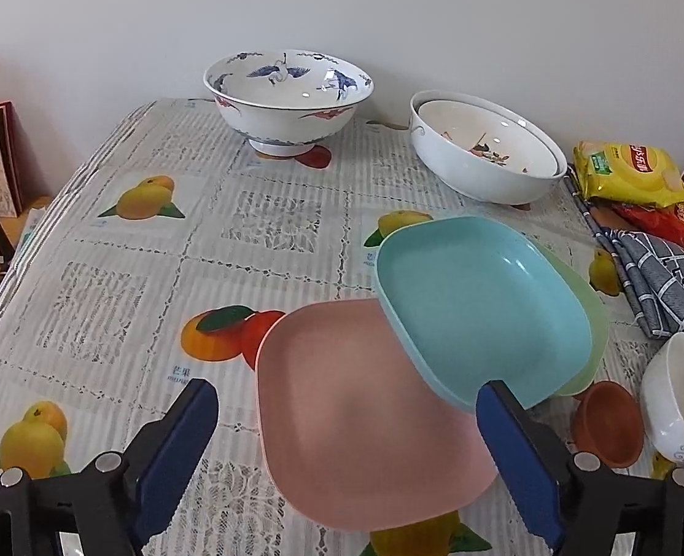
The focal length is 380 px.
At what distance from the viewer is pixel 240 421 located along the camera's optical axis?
0.211m

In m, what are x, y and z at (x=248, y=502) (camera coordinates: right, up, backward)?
(-0.052, -0.125, -0.180)

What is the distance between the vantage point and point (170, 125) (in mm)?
404

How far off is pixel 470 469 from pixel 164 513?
0.183 metres

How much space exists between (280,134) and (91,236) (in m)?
0.199

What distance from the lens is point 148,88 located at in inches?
17.56

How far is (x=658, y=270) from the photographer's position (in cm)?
29.9

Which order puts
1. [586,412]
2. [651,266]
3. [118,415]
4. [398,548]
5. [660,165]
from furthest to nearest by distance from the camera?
[660,165]
[651,266]
[586,412]
[118,415]
[398,548]

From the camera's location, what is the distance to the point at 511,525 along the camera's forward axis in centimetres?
18.5

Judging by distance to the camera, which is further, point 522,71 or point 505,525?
point 522,71

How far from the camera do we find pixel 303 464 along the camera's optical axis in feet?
0.641

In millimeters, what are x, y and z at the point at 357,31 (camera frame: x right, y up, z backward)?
(18, 314, -408)

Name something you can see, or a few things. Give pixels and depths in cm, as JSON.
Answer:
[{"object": "blue plate", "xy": [483, 298], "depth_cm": 25.3}, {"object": "pink plate", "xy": [353, 408], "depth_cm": 22.3}]

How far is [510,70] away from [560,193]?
18.7 centimetres

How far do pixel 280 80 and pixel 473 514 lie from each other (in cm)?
48.3

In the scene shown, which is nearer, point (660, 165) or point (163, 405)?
point (163, 405)

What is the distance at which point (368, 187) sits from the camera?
0.377m

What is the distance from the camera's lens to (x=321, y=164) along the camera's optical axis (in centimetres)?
39.2
